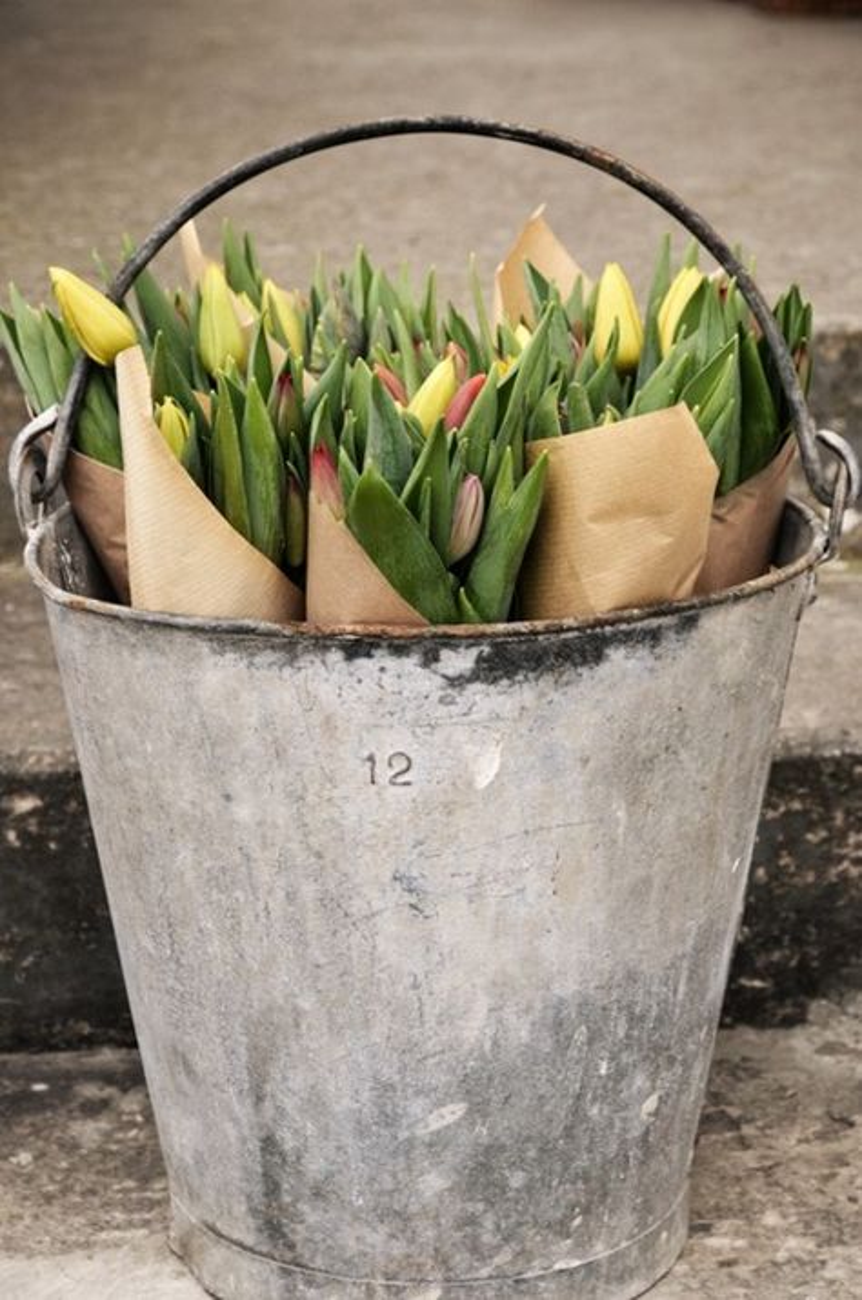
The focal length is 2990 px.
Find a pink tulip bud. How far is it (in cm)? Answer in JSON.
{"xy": [466, 519], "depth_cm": 112.0}
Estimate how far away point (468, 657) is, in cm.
111.4
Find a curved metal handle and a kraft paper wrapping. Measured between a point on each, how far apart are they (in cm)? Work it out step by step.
Curved metal handle: at (491, 131), depth ≈ 116.7 cm
Kraft paper wrapping: at (186, 530), depth ≈ 113.4 cm
Difference in the image plane ≈ 19.5 cm
Depth difference = 116.7 - 113.4 = 3.3 cm
Total distance = sqrt(difference in the image plane^2 + depth difference^2) = sqrt(19.5^2 + 3.3^2) = 19.8 cm
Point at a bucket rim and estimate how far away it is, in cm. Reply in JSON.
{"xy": [428, 633], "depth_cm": 110.5}
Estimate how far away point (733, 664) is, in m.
1.168
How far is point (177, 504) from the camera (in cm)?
113.4
